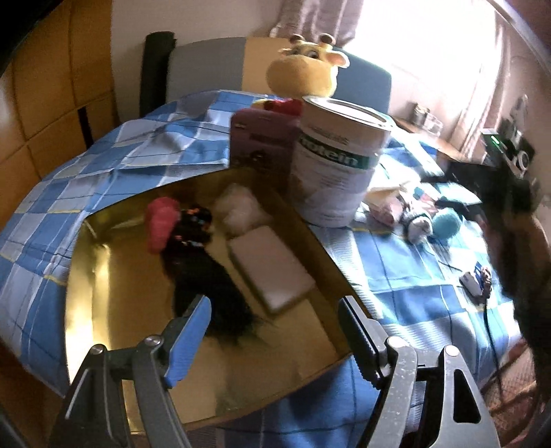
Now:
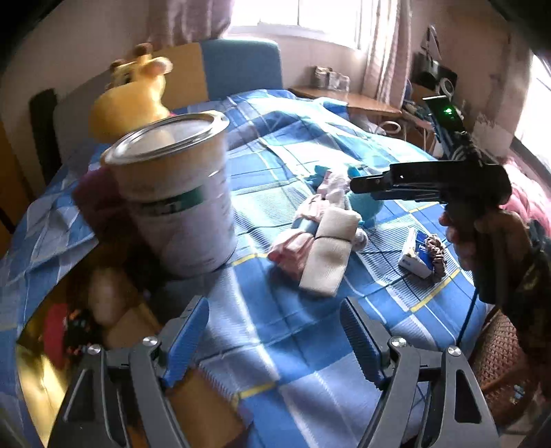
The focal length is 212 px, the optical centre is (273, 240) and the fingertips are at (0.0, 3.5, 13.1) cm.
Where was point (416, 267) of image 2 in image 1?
[471, 284]
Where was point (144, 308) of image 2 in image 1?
[272, 233]
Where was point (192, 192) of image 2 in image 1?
[365, 158]
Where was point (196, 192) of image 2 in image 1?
[367, 160]
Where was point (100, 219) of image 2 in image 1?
[246, 148]
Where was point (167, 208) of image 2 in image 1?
[346, 160]
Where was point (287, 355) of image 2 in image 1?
[386, 305]
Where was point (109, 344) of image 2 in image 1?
[230, 250]
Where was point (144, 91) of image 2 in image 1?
[328, 71]
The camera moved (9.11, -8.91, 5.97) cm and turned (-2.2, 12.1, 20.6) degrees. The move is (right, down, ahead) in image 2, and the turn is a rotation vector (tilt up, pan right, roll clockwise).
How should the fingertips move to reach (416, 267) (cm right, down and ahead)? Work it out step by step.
Same point in image 1: (471, 284)
Lens distortion: too large to triangulate
Estimated depth ≈ 24.6 cm
Right of the camera ≈ 20.1 cm
Down from the camera ≈ 3.9 cm
From the fingertips = (right, down, depth) − fingertips = (20.1, 3.9, 24.6) − (0.0, 3.5, 13.1) = (20.1, 0.4, 11.5) cm
Would closing now pinch that exact spot? no
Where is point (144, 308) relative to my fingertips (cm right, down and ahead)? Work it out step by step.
Same point in image 1: (272, 233)
Lens distortion: too large to triangulate
Estimated depth ≈ 19.6 cm
Right of the camera ≈ -14.4 cm
Down from the camera ≈ 7.6 cm
From the fingertips = (right, down, depth) − fingertips = (-14.4, 7.6, 19.6) − (0.0, 3.5, 13.1) = (-14.4, 4.1, 6.5) cm
Would closing now pinch that exact spot? no
